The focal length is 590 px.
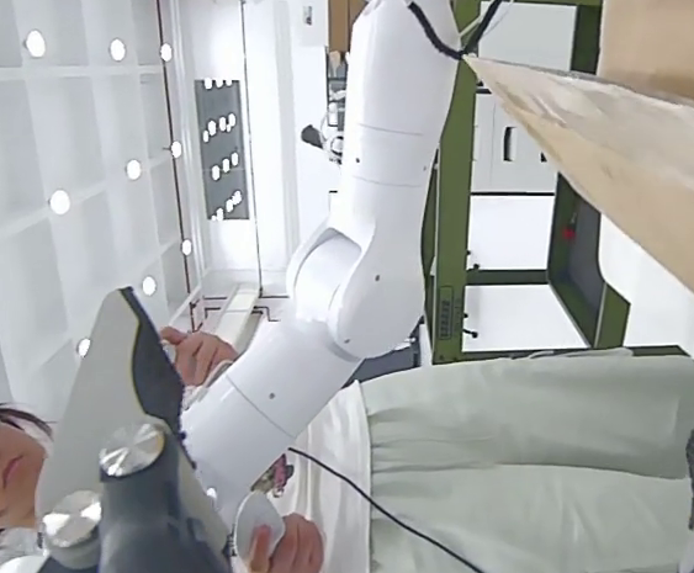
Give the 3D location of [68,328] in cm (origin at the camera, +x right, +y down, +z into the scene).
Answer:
(-268.6, 39.3, 621.3)

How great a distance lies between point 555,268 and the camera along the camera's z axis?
1300 millimetres

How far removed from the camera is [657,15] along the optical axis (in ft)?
0.776

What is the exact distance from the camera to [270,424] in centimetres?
56.2

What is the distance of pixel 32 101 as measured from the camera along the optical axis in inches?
220.63

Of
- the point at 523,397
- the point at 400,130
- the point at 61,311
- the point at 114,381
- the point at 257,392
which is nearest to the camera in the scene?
the point at 114,381

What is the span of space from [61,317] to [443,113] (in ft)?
20.707

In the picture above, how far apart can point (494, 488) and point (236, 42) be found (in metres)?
7.084

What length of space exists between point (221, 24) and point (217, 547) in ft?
25.101

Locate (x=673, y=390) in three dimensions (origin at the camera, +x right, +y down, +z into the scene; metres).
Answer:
(0.482, 0.161, 0.819)

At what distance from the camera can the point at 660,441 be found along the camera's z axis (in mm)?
789

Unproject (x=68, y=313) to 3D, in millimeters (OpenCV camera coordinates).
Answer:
(-2685, 251, 6204)

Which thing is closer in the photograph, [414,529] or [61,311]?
[414,529]

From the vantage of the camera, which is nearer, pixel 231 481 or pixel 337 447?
pixel 231 481

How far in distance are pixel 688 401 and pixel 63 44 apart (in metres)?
6.497

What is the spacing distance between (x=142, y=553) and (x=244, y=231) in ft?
24.941

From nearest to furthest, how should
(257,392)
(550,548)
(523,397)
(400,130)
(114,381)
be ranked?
1. (114,381)
2. (400,130)
3. (257,392)
4. (550,548)
5. (523,397)

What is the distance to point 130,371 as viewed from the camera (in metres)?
0.108

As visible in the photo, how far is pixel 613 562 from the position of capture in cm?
68.0

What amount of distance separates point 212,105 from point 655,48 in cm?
747.9

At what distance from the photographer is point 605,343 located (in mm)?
1016

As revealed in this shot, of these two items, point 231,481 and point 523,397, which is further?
point 523,397

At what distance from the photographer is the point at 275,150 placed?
7.100 meters
